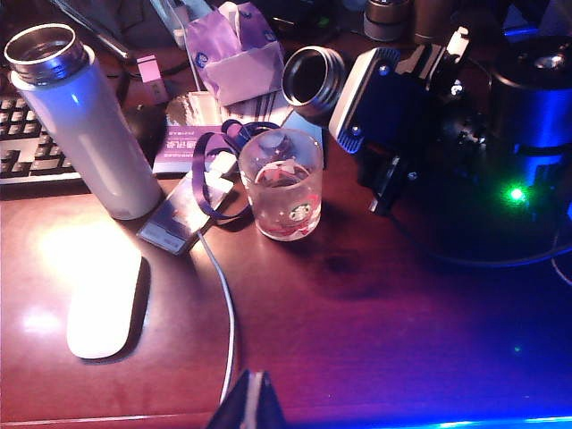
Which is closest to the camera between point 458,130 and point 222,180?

Point 458,130

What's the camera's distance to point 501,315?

Approx. 37.0 centimeters

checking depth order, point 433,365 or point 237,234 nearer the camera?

Point 433,365

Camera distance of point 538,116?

Approx. 25.7 centimeters

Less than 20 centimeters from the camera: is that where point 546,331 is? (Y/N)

N

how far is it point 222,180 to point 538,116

Approx. 31.8 centimeters

